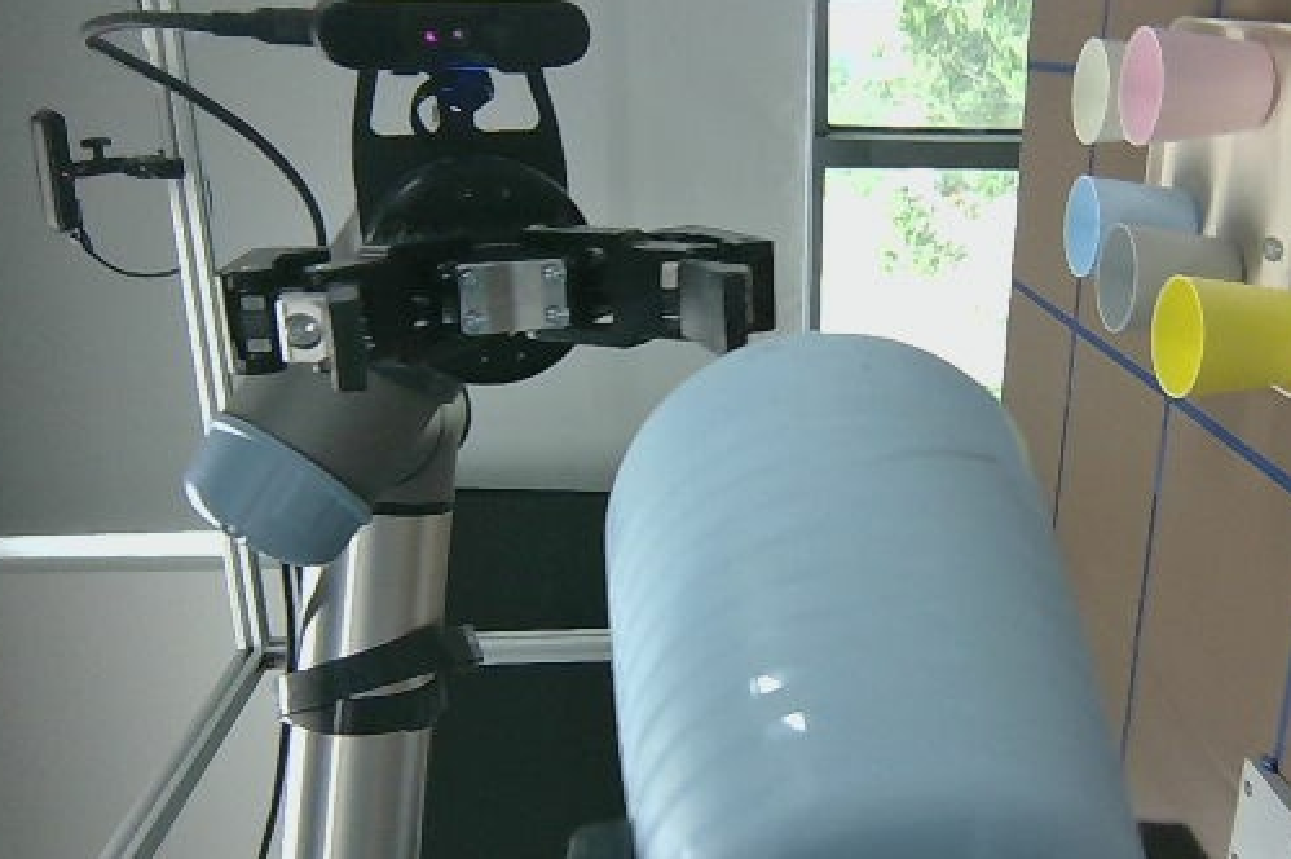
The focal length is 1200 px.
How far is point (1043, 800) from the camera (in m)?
0.124
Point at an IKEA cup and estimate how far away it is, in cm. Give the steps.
Pixel: (1142, 257)
Opposite edges: (1094, 292), (1211, 236)
Size in pixels = sqrt((1211 - 1094)^2 + (292 - 236)^2) = 130 px
Real size: about 9.0 cm
Distance = focal length * real size / size in pixels = 1200 * 9.0 / 130 = 83.1 cm
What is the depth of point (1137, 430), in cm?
104.7
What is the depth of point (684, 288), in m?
0.328
